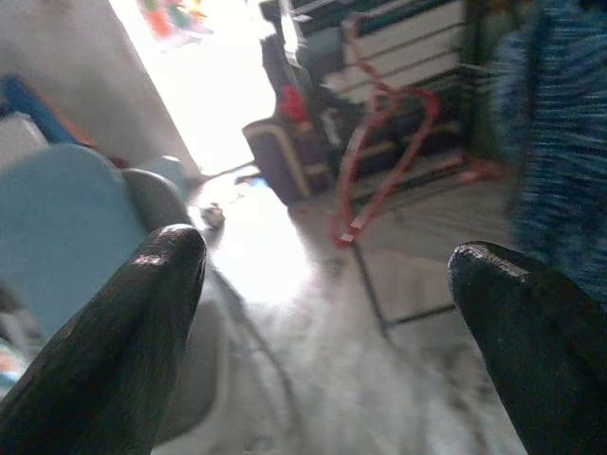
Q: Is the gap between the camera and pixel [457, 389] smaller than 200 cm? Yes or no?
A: yes
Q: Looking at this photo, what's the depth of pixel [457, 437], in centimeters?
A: approximately 83.7 cm
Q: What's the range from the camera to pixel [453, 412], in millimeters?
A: approximately 879 mm
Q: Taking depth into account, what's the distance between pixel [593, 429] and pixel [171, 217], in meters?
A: approximately 0.783 m
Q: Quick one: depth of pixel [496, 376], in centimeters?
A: approximately 8.3 cm
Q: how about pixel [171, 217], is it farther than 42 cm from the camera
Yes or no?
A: yes
